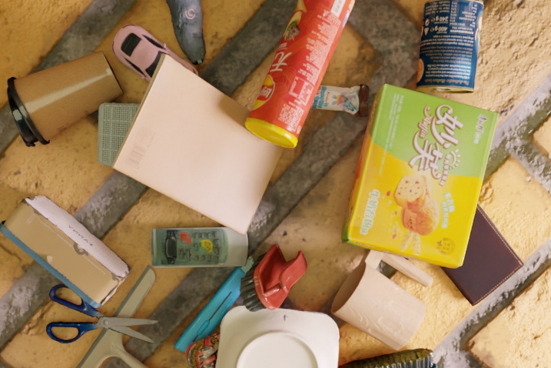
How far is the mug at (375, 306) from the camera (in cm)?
97.7
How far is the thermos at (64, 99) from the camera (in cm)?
91.7
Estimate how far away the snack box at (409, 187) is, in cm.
92.8
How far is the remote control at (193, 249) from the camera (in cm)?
98.1
